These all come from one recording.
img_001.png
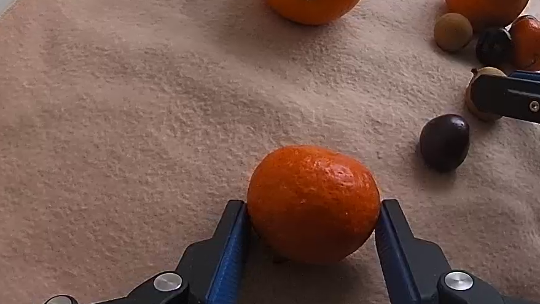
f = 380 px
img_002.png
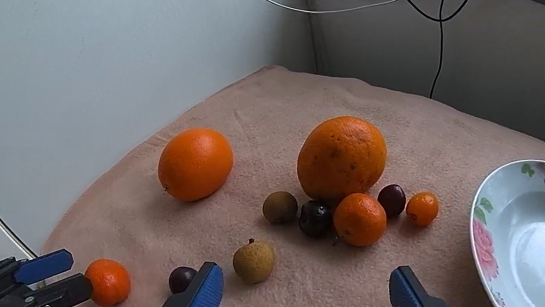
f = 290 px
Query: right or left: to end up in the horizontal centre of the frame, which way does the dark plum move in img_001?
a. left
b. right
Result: a
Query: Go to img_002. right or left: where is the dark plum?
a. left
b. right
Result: a
